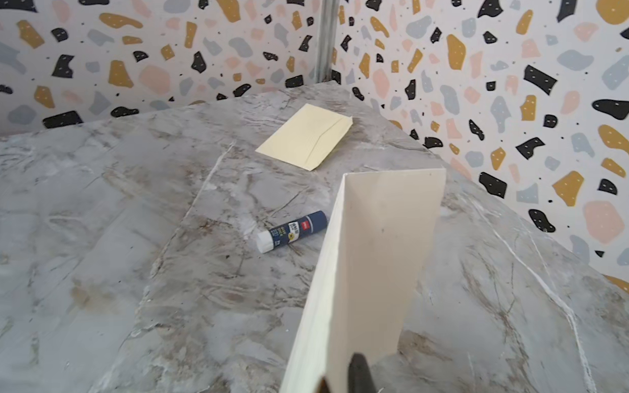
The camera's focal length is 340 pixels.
point-to-point distance point (512, 293)–point (200, 118) (millimetres):
612
camera-to-point (173, 254) distance (millimetres):
452
true distance point (466, 321) to point (173, 254) (millimetres):
369
point (466, 321) depth estimate (millimetres):
411
